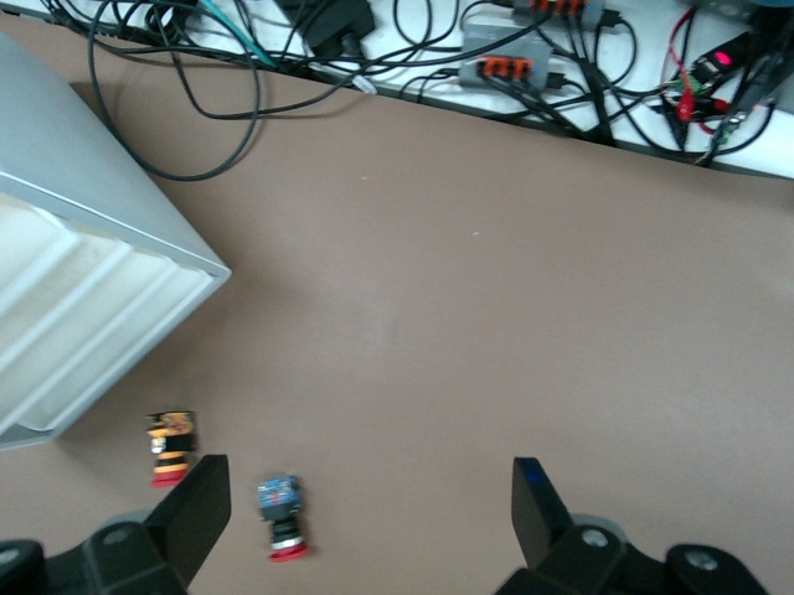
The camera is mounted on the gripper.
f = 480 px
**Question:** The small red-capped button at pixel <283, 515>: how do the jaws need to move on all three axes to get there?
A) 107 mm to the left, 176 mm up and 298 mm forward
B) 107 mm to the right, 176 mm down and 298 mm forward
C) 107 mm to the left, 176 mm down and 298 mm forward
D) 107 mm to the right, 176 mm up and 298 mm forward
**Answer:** C

